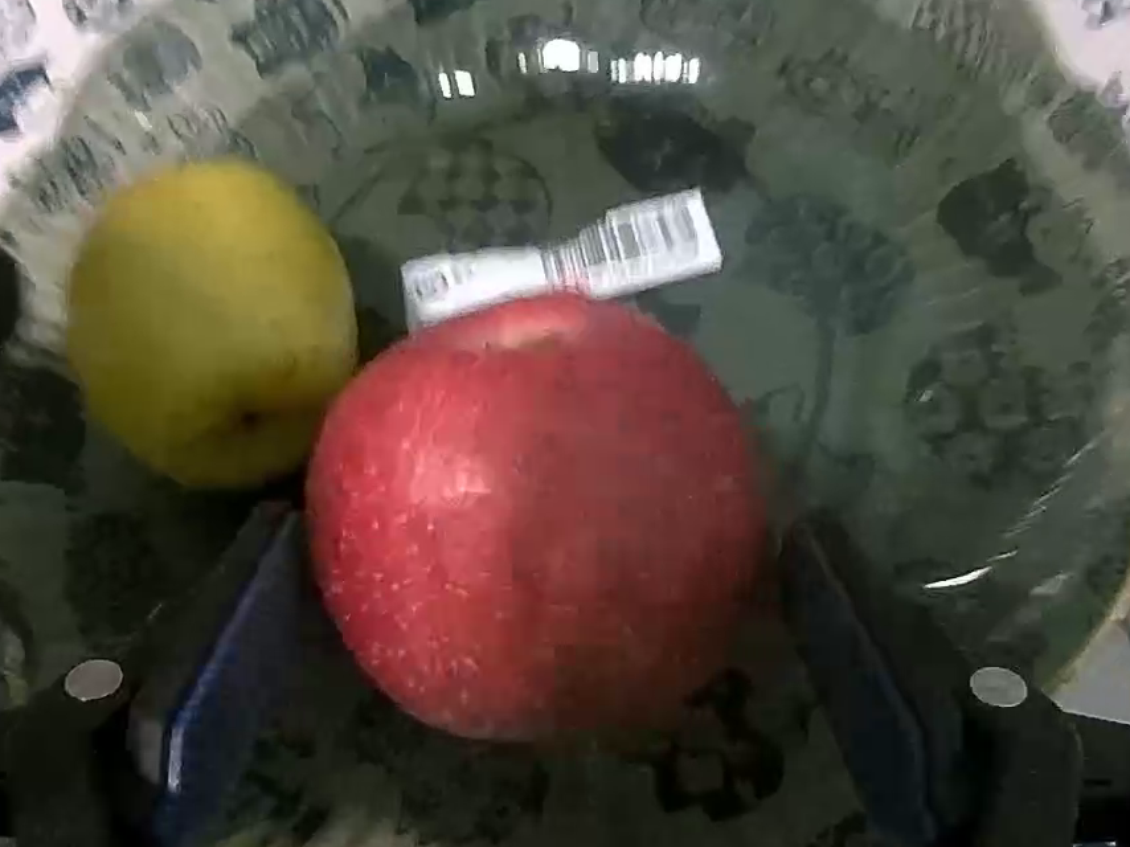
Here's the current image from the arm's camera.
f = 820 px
Which one is less deep in the scene, the red apple at pixel (537, 519) or the barcode label at pixel (564, 254)? -> the red apple
What depth does the camera see the yellow-green pear at pixel (207, 320) at? In inches, please. No need to be exact. -> 6 inches
